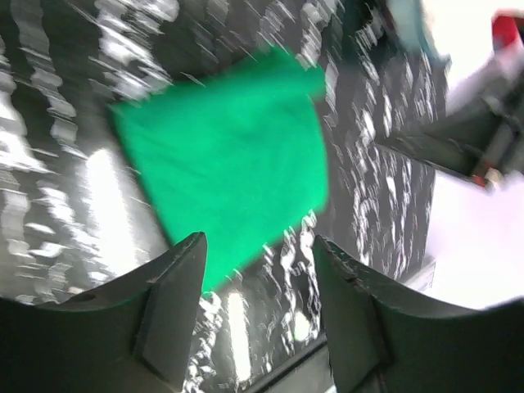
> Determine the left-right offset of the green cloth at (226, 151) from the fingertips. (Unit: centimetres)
3.6 to the left
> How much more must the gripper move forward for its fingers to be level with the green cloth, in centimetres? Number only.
16.2
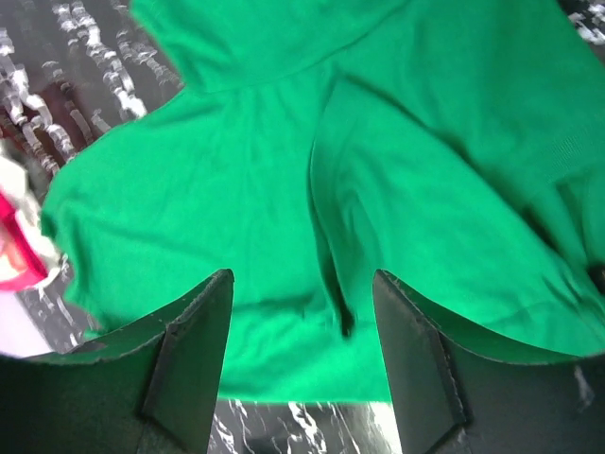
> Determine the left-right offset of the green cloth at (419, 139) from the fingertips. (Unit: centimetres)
7.0 to the right
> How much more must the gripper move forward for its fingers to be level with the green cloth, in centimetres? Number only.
10.2
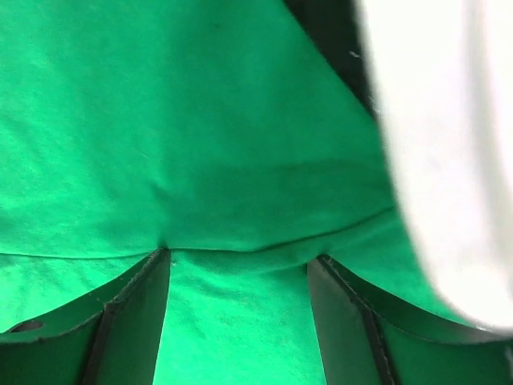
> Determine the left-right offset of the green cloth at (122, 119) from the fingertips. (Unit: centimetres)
4.0 to the left
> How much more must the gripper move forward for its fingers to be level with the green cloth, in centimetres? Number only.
2.6
